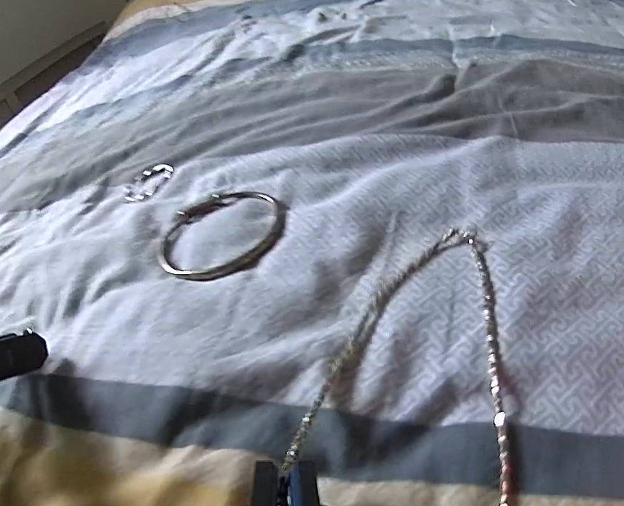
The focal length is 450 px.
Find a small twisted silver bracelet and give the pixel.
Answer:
(146,180)

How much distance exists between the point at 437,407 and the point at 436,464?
0.066 ft

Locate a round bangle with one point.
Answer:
(221, 234)

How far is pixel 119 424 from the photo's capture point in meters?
0.159

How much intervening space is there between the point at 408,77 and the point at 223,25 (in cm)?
62.6

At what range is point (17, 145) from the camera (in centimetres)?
62.7

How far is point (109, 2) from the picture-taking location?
1746 mm

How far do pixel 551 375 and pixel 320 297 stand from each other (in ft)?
0.319

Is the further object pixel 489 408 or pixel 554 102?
pixel 554 102

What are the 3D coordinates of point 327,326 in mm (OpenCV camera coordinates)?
(6, 29, 174)

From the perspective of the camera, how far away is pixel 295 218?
0.767 feet

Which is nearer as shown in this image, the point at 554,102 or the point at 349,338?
the point at 349,338

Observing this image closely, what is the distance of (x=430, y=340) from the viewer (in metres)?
0.156

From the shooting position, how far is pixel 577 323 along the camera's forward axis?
146 millimetres

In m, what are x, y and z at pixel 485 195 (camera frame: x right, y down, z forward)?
(0.087, -0.032, 0.215)

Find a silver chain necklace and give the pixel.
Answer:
[491,332]

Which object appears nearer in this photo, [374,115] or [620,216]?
[620,216]

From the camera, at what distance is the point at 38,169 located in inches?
18.01

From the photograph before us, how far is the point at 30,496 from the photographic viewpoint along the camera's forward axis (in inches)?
5.52

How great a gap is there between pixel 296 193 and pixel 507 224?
0.116 m
